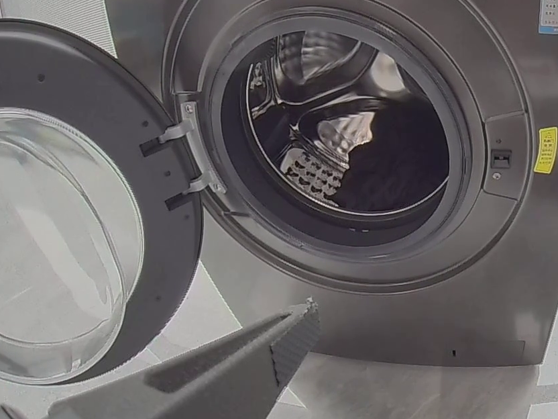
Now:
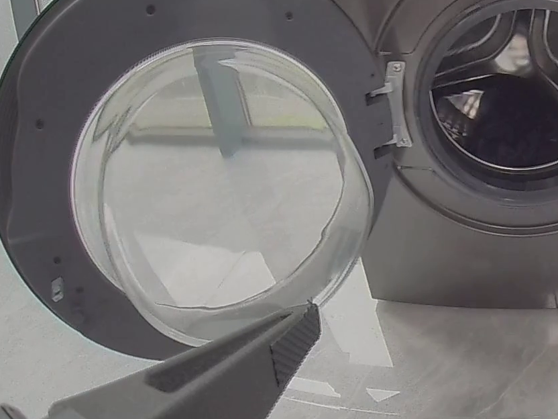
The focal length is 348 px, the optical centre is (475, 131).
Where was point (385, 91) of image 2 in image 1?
[177, 136]
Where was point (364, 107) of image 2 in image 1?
[141, 158]
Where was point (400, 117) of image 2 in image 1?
[205, 160]
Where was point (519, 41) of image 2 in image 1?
[385, 57]
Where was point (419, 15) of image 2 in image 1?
[196, 49]
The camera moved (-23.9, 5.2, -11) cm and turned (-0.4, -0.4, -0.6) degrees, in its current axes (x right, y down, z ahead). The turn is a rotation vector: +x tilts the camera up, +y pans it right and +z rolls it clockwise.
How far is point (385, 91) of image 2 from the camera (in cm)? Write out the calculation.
Match in image 1: (177, 136)
Lens distortion: too large to triangulate
Estimated depth ≈ 45.1 cm
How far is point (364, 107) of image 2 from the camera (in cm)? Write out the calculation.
Match in image 1: (141, 158)
Lens distortion: too large to triangulate
Estimated depth ≈ 41.3 cm
